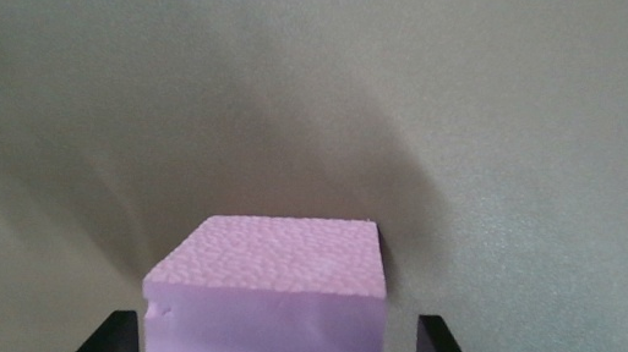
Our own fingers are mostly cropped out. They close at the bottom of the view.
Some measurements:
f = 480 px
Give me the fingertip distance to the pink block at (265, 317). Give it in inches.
2.1 in.
